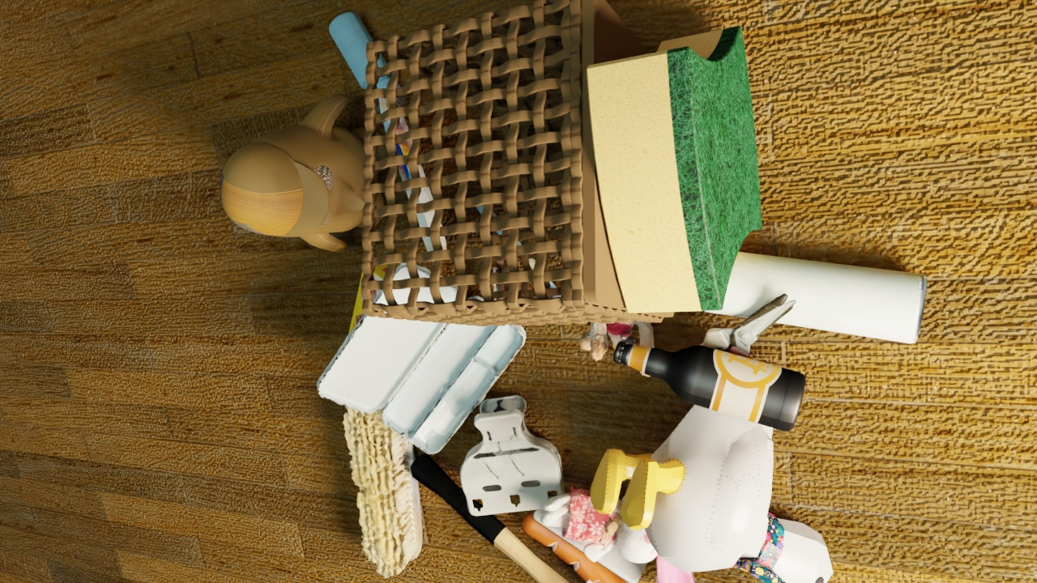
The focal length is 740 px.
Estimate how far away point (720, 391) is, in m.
0.709
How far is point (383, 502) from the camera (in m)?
1.005
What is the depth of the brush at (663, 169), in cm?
64.0
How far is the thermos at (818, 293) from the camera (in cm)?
72.3
